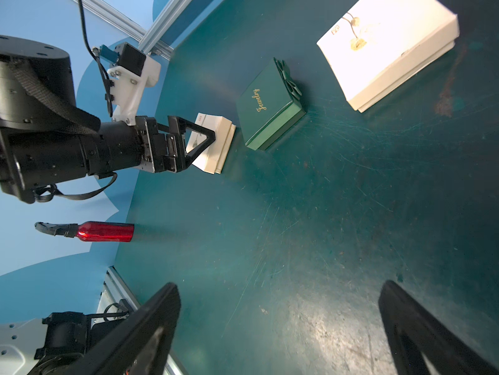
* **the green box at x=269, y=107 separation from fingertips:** 22 centimetres
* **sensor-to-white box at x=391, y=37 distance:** 18 centimetres
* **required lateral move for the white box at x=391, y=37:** right
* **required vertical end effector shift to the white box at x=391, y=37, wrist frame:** 11 centimetres up
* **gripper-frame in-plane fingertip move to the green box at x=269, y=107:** 1 centimetre left, then 5 centimetres up
